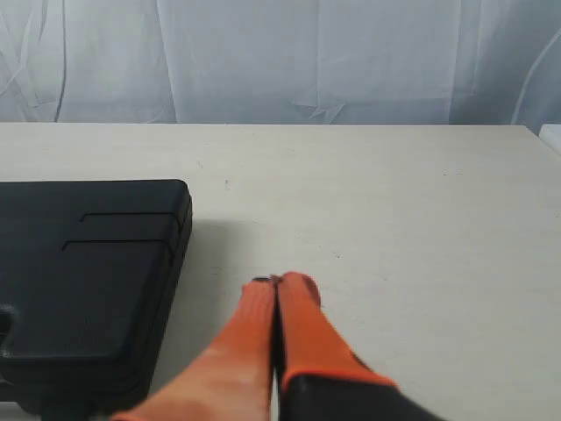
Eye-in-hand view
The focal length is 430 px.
Prompt: Range to the case at x=84, y=263?
Options: 0.322 metres | 0.555 metres
Response: 0.322 metres

Prompt: Does reaching the case at x=84, y=263 mean moving the hand left or right?
Options: right | left
Response: left

